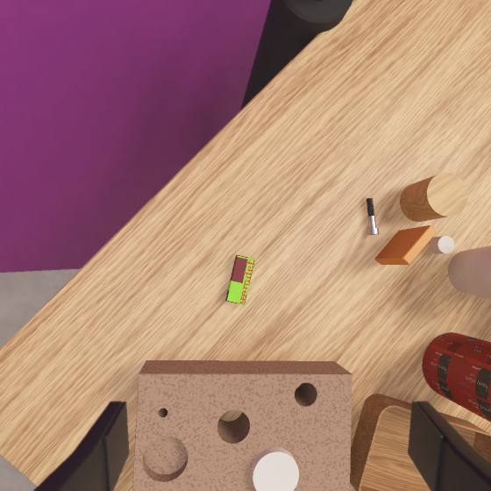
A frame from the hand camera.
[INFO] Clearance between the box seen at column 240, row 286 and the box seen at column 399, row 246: 5.6 inches
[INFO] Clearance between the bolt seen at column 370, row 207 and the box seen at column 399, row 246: 0.7 inches
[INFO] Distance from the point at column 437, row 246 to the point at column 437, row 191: 2.7 inches
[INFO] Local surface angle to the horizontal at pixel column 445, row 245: 0°
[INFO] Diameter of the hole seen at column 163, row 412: 0.3 inches
